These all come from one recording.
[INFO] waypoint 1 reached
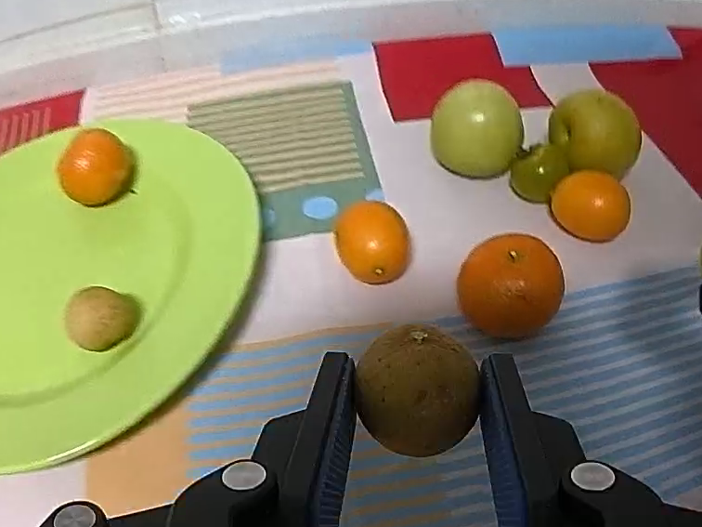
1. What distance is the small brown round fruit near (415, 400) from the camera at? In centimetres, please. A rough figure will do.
11 centimetres
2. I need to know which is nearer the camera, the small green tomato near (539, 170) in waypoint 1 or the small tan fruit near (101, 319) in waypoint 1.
The small tan fruit
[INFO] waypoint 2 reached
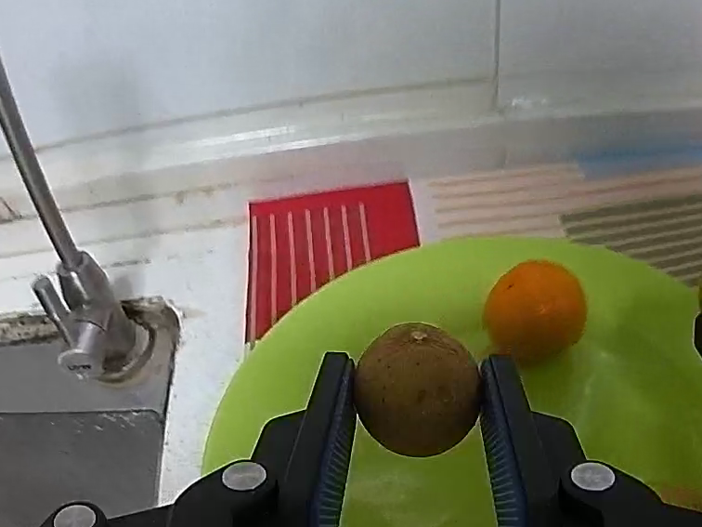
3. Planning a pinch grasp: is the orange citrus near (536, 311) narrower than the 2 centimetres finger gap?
No
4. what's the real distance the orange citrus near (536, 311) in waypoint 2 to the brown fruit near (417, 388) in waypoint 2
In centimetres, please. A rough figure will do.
11 centimetres
